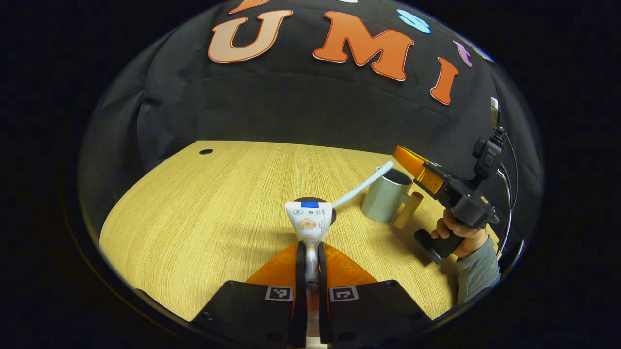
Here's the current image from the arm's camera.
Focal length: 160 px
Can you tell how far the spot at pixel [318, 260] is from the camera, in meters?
The camera is 0.103 meters from the spot at pixel [318, 260].
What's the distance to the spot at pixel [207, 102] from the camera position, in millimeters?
545 millimeters or so.
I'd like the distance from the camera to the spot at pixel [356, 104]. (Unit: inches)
Roughly 24.3 inches.
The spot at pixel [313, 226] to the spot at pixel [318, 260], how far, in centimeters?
Around 3.5 centimeters, point to point.
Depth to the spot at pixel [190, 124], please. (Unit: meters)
About 0.593 meters.
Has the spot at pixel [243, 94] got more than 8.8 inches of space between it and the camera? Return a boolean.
true
